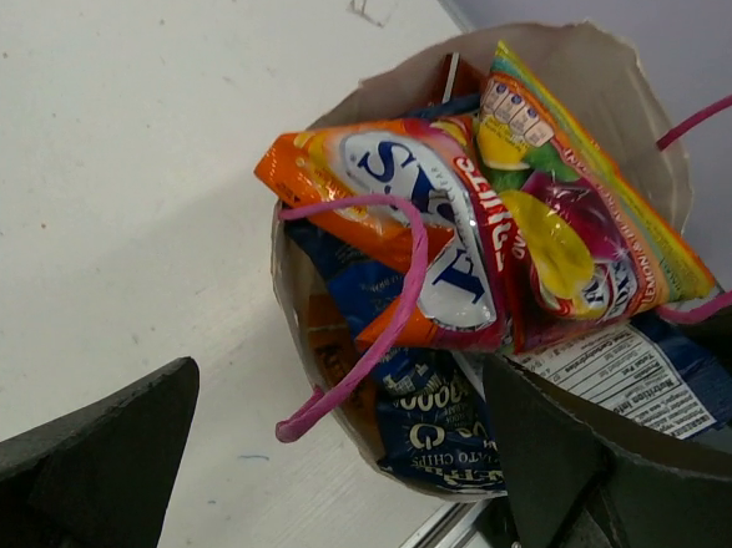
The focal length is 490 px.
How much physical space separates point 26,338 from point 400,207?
13.43 inches

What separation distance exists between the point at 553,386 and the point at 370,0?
52.8 cm

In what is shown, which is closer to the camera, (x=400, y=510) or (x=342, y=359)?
(x=342, y=359)

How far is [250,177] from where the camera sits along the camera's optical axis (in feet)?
1.459

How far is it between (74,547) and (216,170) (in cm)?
39.2

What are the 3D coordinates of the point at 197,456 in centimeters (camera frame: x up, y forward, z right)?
(-14.4, 37.9, -13.2)

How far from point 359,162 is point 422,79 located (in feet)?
0.242

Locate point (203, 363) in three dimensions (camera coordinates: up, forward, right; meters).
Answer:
(-0.073, 0.396, -0.132)

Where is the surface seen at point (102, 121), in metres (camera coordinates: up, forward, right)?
(0.133, 0.421, -0.228)

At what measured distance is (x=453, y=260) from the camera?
0.175 meters

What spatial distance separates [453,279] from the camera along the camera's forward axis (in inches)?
6.89

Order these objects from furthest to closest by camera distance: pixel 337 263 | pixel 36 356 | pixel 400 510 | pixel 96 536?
pixel 400 510 > pixel 36 356 > pixel 337 263 > pixel 96 536

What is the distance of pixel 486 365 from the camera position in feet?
0.480

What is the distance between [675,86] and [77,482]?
1.846 feet

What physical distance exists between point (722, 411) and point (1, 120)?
0.518 meters

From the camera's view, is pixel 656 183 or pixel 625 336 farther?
pixel 656 183

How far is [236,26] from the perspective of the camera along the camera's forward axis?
47.7cm

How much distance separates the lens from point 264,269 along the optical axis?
1.404 feet

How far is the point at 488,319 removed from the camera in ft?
0.564

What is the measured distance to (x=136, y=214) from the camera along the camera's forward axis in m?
0.410

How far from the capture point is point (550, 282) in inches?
6.72

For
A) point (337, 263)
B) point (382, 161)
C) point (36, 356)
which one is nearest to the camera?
point (382, 161)
